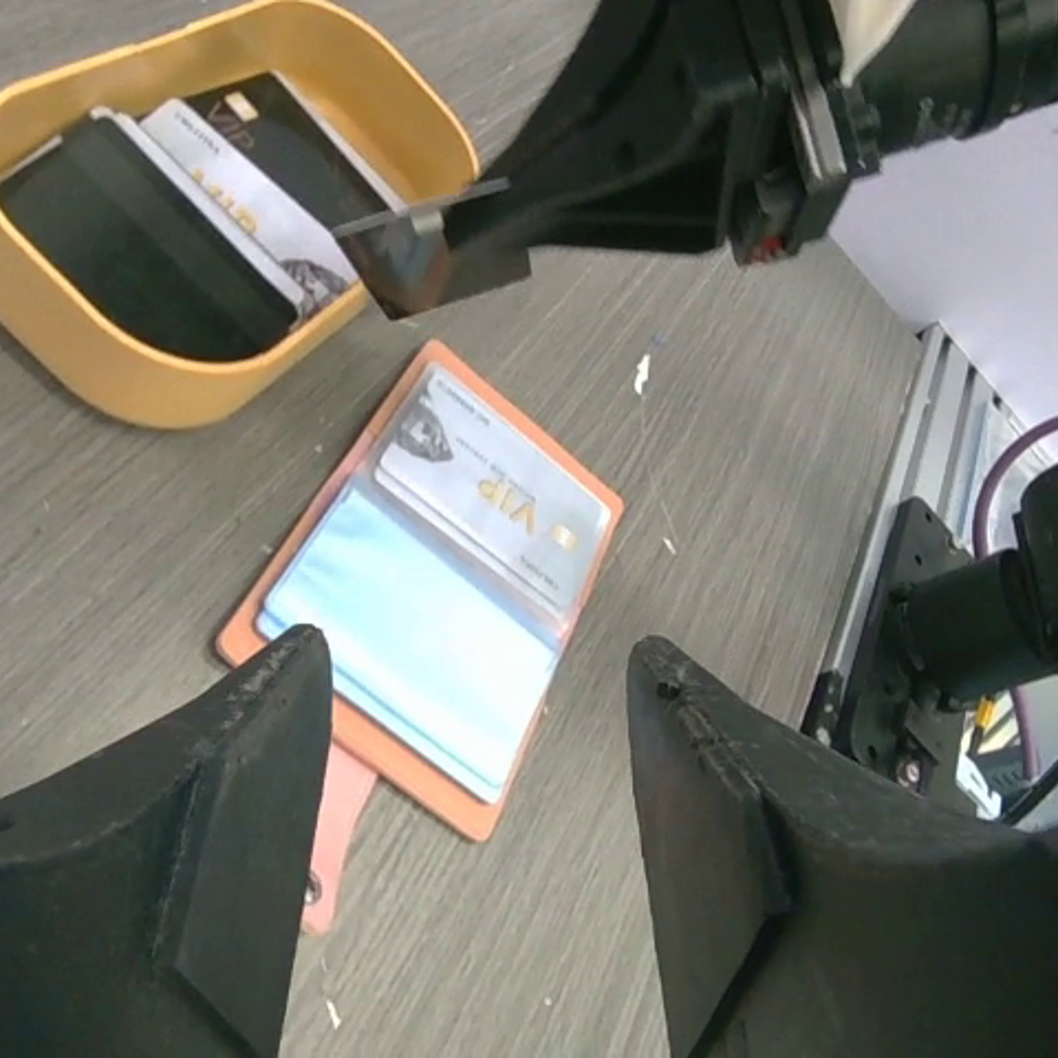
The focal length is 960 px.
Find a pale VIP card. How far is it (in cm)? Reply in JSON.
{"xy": [468, 472], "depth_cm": 34.7}
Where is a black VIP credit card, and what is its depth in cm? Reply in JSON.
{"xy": [254, 109], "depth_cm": 34.8}
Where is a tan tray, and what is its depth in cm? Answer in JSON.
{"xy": [131, 373], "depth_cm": 25.7}
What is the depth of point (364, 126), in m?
0.385
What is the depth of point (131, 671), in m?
0.256
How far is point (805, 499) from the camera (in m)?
0.491
